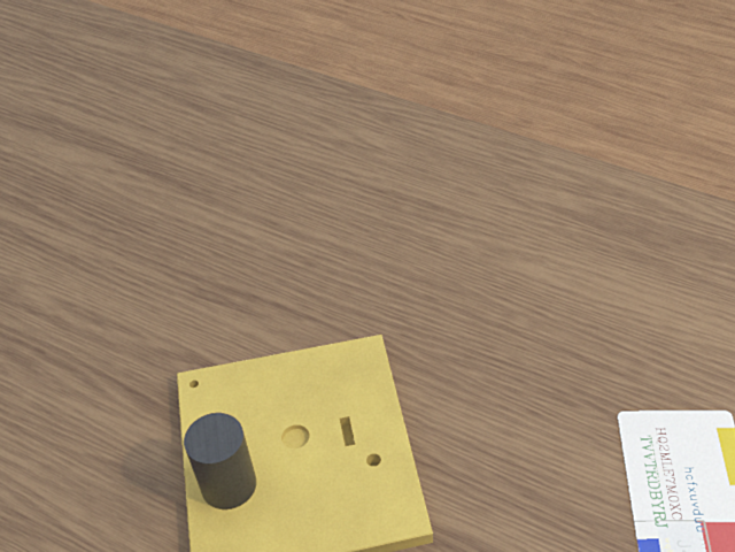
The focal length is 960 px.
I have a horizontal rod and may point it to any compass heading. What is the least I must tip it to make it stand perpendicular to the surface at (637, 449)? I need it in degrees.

90

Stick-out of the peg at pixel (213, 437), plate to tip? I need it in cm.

4

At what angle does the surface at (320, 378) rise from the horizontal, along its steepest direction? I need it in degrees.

0

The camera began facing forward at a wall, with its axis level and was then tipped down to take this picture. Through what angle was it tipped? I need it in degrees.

48

